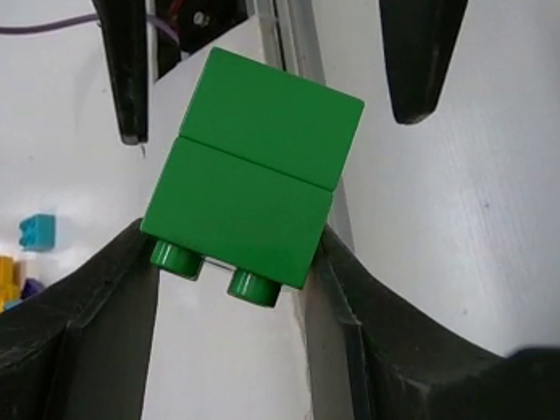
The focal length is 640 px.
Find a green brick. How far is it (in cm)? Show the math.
Location: (254, 112)
Endpoints: (196, 91), (349, 146)
Size in the image = √((349 − 196)² + (146 − 91)²) = 163 px
Physical size ≈ 3.1 cm
Distance = focal length × physical size / size in the image = 640 × 3.1 / 163 = 12.2 cm
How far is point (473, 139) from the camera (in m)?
0.34
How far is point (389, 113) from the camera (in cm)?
38.3
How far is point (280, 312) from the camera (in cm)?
40.5
